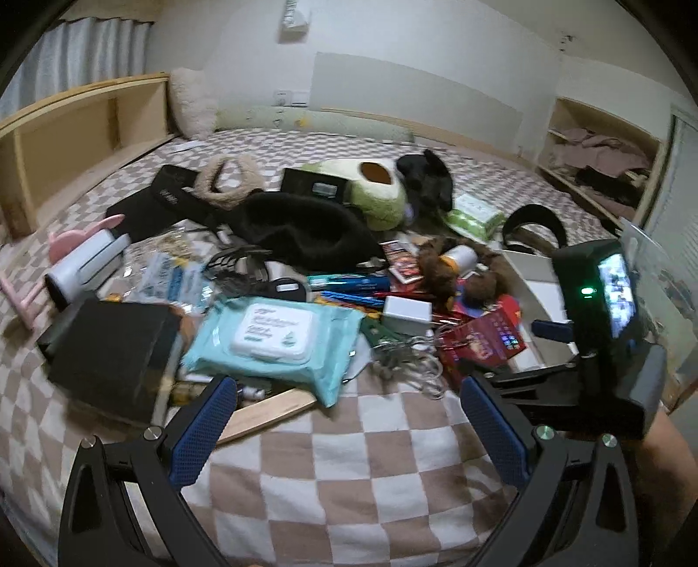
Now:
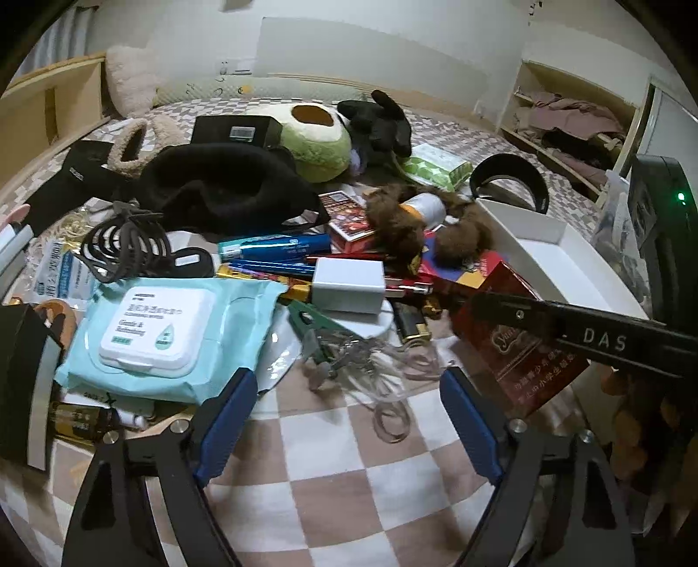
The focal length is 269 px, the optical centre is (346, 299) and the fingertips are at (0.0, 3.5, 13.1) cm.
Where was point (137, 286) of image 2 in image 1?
[256, 303]
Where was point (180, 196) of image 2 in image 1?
[274, 235]
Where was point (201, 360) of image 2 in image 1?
[315, 355]
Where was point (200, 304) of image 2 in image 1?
[310, 320]
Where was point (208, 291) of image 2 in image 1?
[313, 312]
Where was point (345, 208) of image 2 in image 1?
[401, 256]
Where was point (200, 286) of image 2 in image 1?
[305, 308]
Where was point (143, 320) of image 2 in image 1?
[269, 327]
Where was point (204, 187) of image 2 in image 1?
[295, 232]
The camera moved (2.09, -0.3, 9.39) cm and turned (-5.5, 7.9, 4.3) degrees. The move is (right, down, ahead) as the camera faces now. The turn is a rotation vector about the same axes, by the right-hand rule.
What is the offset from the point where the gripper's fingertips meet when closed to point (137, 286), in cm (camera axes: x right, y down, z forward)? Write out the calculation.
In image 1: (256, 303)
Lens distortion: too large to triangulate
Depth: about 13.9 cm
Right of the camera: about -14.0 cm
Down from the camera: about -0.8 cm
Offset = (right, down, depth) - fingertips = (-14.0, -0.8, 13.9) - (0.0, 3.5, 13.1) = (-14.0, -4.3, 0.8) cm
Between the fingers? no
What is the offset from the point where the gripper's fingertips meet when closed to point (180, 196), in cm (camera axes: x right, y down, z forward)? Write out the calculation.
In image 1: (274, 235)
Lens distortion: too large to triangulate
Depth: about 21.5 cm
Right of the camera: about -16.4 cm
Down from the camera: about -10.2 cm
Offset = (right, down, depth) - fingertips = (-16.4, -10.2, 21.5) - (0.0, 3.5, 13.1) = (-16.4, -13.7, 8.4) cm
Between the fingers? no
